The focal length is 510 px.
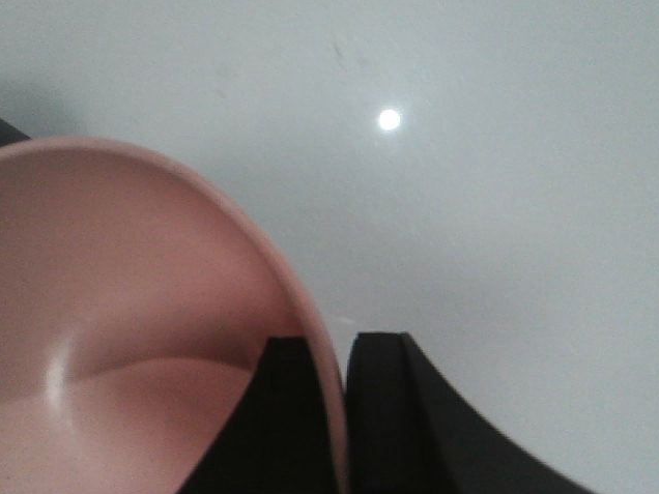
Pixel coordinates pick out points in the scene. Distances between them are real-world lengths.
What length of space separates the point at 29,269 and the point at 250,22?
25.3cm

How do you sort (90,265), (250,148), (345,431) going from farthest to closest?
(250,148), (90,265), (345,431)

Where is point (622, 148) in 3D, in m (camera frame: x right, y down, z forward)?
(0.151, -0.051, 0.266)

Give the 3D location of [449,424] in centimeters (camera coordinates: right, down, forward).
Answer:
(1.9, 2.7, 8.0)

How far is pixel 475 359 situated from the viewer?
24.9 centimetres

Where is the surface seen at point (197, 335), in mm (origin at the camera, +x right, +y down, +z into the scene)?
(-40, 27, 156)

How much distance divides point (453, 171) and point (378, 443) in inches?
8.58

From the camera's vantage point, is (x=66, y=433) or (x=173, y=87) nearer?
(x=66, y=433)

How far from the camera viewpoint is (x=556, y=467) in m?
0.230

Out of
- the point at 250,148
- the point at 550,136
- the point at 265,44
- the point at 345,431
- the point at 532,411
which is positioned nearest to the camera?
the point at 345,431

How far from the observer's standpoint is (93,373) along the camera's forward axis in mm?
158

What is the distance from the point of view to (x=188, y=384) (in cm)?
15.6

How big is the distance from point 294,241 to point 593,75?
188 mm

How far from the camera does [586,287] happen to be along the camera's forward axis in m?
0.249

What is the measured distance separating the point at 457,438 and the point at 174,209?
0.097 meters

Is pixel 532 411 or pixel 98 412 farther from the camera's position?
pixel 532 411

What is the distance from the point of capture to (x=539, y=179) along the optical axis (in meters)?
0.270

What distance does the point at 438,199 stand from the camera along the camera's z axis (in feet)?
0.907

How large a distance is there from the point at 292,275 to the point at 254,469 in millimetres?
200

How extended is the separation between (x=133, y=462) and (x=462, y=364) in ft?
0.512

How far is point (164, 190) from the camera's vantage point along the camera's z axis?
13.7cm

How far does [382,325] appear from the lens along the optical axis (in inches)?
10.29

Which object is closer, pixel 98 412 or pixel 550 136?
pixel 98 412
